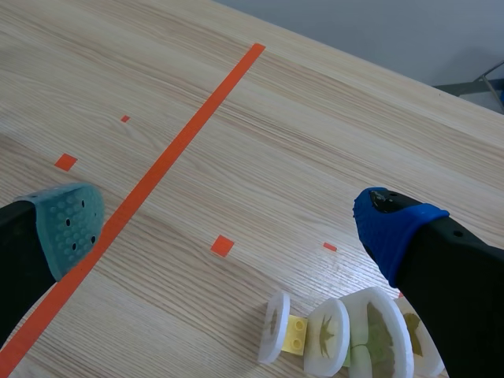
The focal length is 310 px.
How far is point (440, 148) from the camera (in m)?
0.439
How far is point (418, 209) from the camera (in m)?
0.089
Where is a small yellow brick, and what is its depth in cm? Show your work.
Pixel: (296, 333)
Opposite edges: (291, 353), (300, 316)
Span in the image = √((300 − 291)² + (353 − 316)²) = 38 px
True span ≈ 3.4 cm
Depth = focal length × true span / span in the image = 310 × 3.4 / 38 = 27.7 cm
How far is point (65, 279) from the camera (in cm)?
30.5
